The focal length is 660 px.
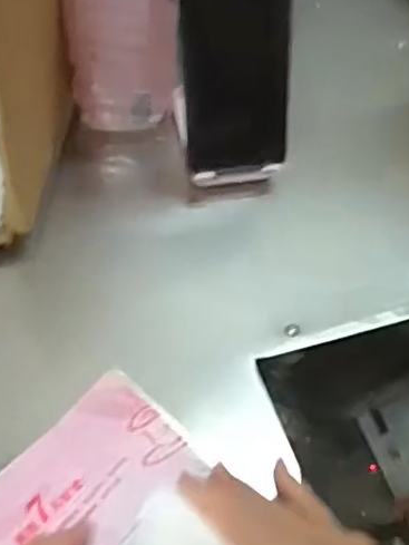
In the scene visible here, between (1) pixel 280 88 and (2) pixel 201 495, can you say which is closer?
(2) pixel 201 495

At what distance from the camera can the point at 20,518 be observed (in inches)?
13.72

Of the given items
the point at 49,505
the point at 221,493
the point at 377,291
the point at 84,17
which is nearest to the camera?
the point at 221,493

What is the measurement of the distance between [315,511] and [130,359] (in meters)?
0.233

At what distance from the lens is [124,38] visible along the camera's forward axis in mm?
467

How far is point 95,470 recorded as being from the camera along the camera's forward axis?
14.40 inches

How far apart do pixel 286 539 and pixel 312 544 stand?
0.038ft

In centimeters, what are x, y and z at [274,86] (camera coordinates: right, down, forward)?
(5.0, -13.3, 47.1)

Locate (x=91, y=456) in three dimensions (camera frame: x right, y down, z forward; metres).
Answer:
(-0.063, 0.103, 0.369)

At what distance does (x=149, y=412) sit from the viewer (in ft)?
1.250

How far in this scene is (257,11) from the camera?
441 millimetres

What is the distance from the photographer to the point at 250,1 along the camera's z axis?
437mm

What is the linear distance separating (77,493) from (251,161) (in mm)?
266

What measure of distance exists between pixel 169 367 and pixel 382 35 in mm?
377

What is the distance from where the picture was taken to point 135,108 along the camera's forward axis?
1.678ft

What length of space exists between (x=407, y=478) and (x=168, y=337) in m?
0.229

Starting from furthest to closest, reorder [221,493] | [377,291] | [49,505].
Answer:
[377,291] > [49,505] > [221,493]

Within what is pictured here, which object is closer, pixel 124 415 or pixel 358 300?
pixel 124 415

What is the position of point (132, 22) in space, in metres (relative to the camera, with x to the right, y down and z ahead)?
(-0.050, -0.173, 0.457)

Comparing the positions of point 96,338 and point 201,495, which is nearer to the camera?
point 201,495

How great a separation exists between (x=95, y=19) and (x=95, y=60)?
3.2 cm

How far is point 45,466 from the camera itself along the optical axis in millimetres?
362

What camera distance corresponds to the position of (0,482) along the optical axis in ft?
1.152
